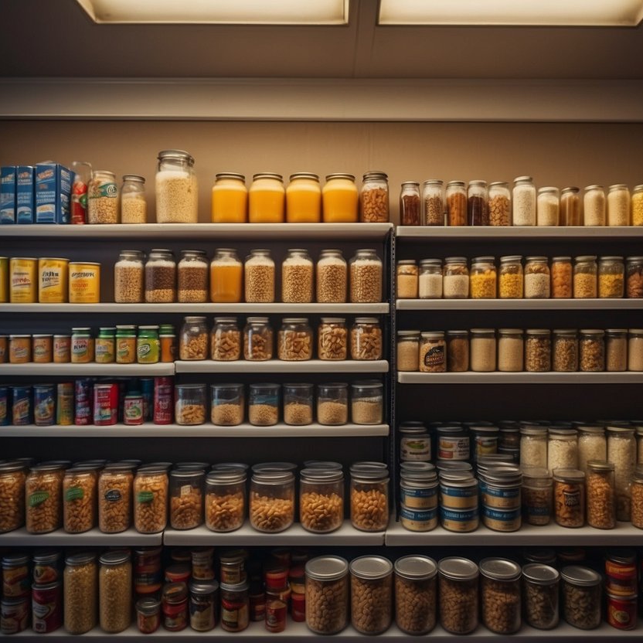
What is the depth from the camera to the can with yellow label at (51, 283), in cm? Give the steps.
Opposite edges: (53, 257), (53, 303)
Actual size across the line of sight ≈ 17.7 cm
Size in the image = 303 − 257 = 46 px
Focal length ≈ 490 px
Distance = focal length × actual size / size in the image = 490 × 17.7 / 46 = 188.5 cm
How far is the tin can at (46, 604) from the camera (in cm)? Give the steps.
Opposite edges: (46, 583), (47, 633)
Actual size across the line of sight ≈ 18.2 cm
Size in the image = √((47 − 46)² + (633 − 583)²) = 50 px
Distance = focal length × actual size / size in the image = 490 × 18.2 / 50 = 178.4 cm
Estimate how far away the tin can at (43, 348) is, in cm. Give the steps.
Opposite edges: (42, 334), (42, 363)
Actual size across the line of sight ≈ 11.3 cm
Size in the image = 363 − 334 = 29 px
Distance = focal length × actual size / size in the image = 490 × 11.3 / 29 = 190.9 cm
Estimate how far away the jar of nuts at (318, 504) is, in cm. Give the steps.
Opposite edges: (321, 467), (321, 534)
Actual size across the line of sight ≈ 25.2 cm
Size in the image = 534 − 467 = 67 px
Distance = focal length × actual size / size in the image = 490 × 25.2 / 67 = 184.3 cm
